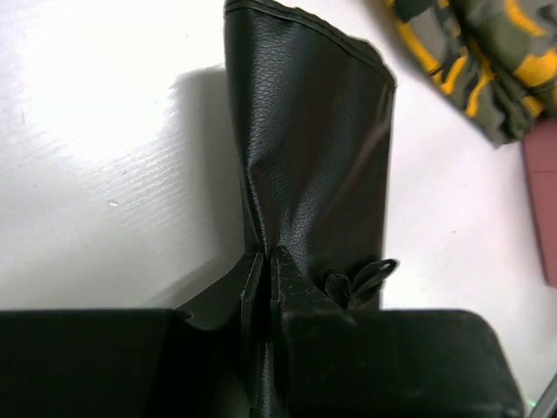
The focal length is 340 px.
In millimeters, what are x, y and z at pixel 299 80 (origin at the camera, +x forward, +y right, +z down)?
(151, 8, -59)

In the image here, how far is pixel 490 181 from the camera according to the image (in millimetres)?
299

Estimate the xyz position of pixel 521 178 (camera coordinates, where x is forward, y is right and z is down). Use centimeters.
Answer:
(32.3, 23.1, -3.3)

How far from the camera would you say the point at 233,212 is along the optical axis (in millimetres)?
185

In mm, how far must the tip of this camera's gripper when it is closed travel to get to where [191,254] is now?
48

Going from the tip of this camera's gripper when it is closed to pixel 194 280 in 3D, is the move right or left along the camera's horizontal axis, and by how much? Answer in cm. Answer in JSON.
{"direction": "left", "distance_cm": 3.9}

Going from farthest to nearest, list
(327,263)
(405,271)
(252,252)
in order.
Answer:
(405,271)
(327,263)
(252,252)

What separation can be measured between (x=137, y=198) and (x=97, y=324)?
138mm

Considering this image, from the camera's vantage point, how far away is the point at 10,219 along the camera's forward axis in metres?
0.137

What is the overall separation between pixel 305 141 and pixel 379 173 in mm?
62

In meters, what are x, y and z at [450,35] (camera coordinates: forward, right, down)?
(0.237, 0.119, -0.126)

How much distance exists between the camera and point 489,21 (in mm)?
238

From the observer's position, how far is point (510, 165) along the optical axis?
12.29 inches

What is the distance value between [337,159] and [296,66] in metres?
0.049

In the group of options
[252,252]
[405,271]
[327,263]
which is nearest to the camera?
[252,252]

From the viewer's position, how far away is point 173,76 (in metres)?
0.165

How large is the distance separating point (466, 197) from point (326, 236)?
177 mm

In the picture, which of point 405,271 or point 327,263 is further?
point 405,271

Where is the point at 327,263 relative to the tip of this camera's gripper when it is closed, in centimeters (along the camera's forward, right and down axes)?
(2.3, 3.0, 0.9)

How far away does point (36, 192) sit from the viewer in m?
0.141

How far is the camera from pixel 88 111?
0.149 meters

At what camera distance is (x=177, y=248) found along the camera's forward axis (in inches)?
6.75

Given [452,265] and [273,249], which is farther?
[452,265]

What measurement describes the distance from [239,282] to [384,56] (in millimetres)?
201

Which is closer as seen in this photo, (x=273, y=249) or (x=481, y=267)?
(x=273, y=249)

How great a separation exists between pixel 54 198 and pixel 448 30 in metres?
0.262

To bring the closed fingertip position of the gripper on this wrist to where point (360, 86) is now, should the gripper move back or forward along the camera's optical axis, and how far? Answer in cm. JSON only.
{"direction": "forward", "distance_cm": 2.9}
